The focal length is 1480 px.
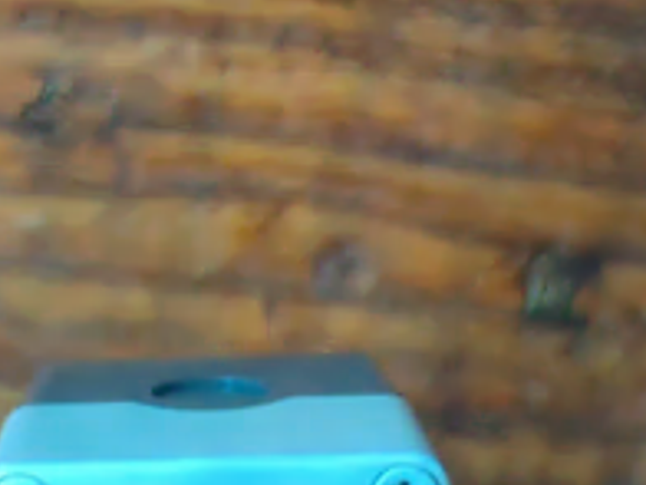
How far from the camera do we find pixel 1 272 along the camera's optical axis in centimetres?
43.2

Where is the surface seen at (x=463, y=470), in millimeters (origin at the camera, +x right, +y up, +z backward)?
(41, -67, -454)

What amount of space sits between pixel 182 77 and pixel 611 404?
160 mm

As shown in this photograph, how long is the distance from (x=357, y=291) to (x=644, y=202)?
0.289 ft

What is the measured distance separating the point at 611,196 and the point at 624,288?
2.8 centimetres

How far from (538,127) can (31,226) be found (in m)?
0.151

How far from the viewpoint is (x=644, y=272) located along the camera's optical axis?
44.7 centimetres

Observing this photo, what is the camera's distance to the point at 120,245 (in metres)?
0.434

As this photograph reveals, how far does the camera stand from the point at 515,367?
1.474ft

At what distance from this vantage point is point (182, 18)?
1.387ft

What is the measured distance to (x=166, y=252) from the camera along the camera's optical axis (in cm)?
43.5

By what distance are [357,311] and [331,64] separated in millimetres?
73

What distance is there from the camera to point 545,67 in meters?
0.433

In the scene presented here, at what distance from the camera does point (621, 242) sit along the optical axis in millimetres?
445

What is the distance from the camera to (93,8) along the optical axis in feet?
1.379

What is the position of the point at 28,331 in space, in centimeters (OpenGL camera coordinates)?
(-8.7, -2.6, -43.6)

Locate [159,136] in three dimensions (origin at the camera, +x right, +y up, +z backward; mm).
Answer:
(-47, 31, -429)
